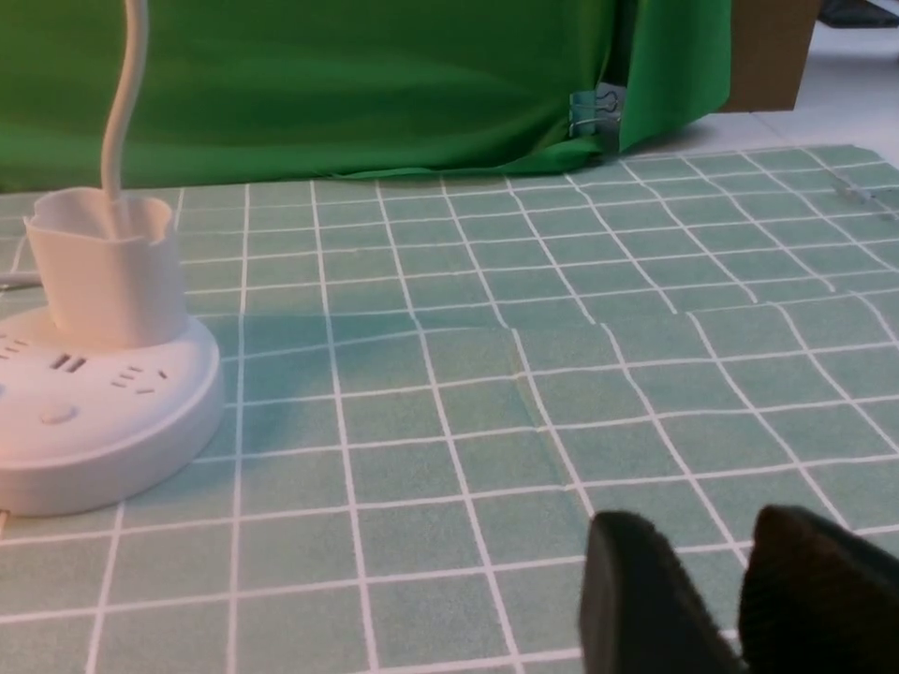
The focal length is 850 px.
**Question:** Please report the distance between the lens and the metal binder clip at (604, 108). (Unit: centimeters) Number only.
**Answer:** 64

